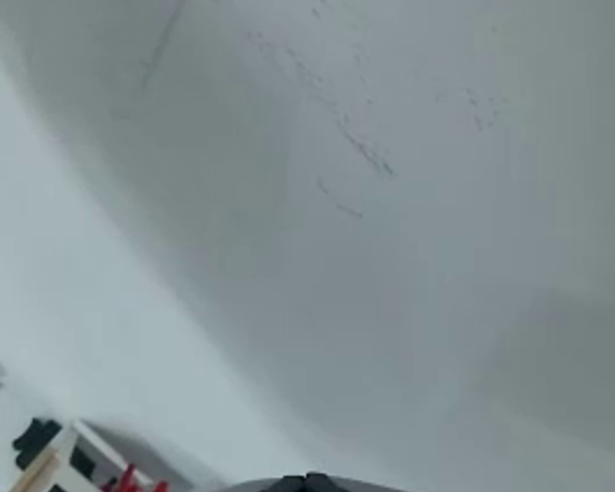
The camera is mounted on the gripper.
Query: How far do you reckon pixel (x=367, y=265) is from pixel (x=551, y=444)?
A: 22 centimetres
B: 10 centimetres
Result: A: 22 centimetres
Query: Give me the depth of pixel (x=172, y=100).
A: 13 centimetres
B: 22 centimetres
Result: B: 22 centimetres
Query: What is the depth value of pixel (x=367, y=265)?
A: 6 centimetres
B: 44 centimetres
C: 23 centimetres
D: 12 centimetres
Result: C: 23 centimetres
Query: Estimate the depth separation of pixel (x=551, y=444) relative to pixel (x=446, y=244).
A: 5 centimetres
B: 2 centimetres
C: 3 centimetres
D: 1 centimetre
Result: C: 3 centimetres
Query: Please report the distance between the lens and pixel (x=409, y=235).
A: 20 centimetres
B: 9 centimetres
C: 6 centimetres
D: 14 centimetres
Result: A: 20 centimetres
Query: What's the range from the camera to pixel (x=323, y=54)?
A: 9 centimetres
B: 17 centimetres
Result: B: 17 centimetres
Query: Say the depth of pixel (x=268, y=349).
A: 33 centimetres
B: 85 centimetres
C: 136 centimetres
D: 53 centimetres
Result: A: 33 centimetres
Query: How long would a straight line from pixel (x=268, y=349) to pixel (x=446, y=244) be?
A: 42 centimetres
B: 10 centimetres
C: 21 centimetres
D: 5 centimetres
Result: C: 21 centimetres
